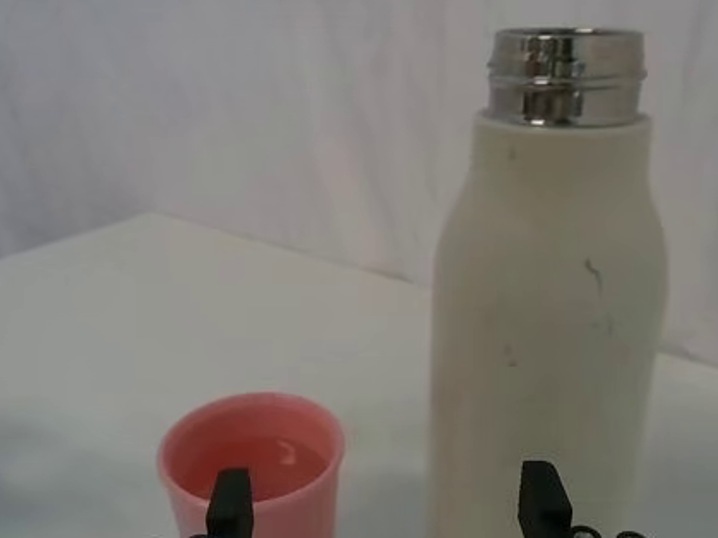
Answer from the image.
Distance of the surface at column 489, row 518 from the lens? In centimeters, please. about 21.0 centimeters
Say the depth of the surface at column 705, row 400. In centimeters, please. about 42.1 centimeters
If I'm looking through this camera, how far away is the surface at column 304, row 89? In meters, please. about 0.582 meters
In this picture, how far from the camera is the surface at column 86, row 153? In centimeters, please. about 82.0 centimeters
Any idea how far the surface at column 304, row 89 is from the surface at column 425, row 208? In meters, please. about 0.149 meters
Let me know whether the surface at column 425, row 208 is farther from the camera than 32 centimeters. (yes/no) yes
